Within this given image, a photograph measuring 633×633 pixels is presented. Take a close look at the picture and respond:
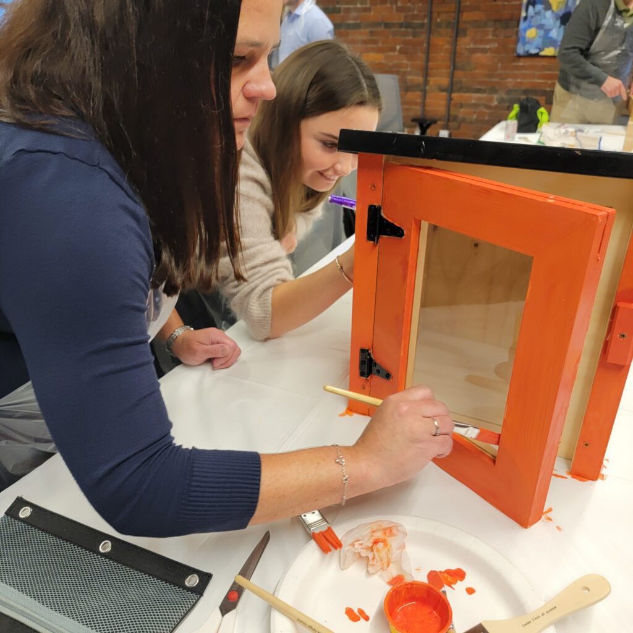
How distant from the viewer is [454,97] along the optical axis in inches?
174

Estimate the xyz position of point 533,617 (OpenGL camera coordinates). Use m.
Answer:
(0.20, -0.28, -0.48)

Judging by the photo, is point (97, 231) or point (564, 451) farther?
point (564, 451)

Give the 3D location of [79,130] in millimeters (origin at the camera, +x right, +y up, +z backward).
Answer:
(-211, 166, -463)

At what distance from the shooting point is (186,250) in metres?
0.57

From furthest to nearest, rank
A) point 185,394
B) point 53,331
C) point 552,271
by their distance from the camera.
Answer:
1. point 185,394
2. point 552,271
3. point 53,331

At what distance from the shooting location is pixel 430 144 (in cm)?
61

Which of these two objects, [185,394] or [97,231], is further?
[185,394]

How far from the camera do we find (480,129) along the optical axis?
4492 millimetres

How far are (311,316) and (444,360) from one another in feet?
1.15

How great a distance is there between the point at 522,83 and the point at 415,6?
1.07 meters

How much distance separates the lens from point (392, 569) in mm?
554

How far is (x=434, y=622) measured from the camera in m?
0.50

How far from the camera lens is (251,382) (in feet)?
2.95

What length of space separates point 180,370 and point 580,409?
0.65 meters

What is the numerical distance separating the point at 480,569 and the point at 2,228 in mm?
561

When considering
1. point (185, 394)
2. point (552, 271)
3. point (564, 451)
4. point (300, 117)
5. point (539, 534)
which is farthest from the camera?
point (300, 117)

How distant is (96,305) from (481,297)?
1.59ft

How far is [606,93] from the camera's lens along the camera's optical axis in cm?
288

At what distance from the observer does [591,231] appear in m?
0.46

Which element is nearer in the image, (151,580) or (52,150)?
(52,150)

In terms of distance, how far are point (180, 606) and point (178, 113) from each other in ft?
1.54

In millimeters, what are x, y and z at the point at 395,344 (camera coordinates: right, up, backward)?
(113, -40, -741)
